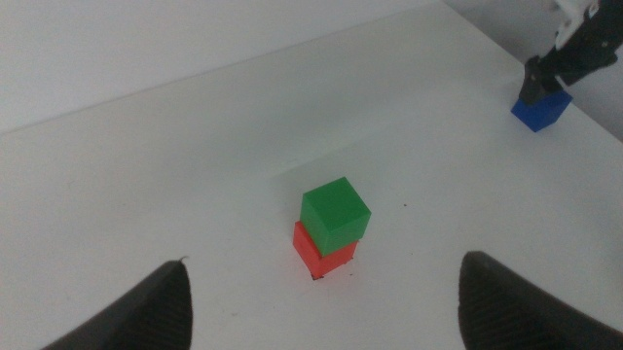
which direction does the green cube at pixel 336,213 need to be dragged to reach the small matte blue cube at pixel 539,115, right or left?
right
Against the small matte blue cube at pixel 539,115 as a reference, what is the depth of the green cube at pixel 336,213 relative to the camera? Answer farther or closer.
closer
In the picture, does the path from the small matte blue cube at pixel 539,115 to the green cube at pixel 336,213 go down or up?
down
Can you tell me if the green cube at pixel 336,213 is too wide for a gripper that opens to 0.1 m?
no
